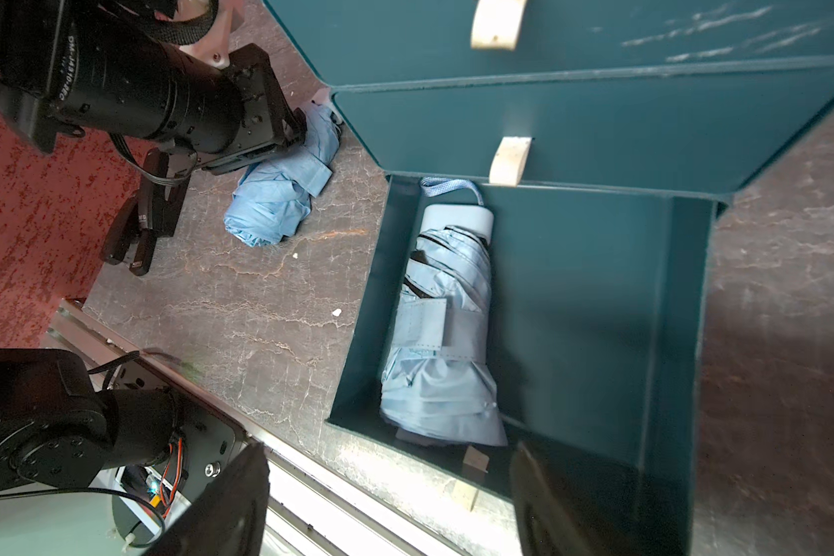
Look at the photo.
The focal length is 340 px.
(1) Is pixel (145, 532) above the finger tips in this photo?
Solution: no
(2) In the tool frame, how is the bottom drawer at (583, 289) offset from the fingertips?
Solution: 13.8 cm to the right, 2.7 cm down, 14.4 cm forward
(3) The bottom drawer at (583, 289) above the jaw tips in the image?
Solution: yes
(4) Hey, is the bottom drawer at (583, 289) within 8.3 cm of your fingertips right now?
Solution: no
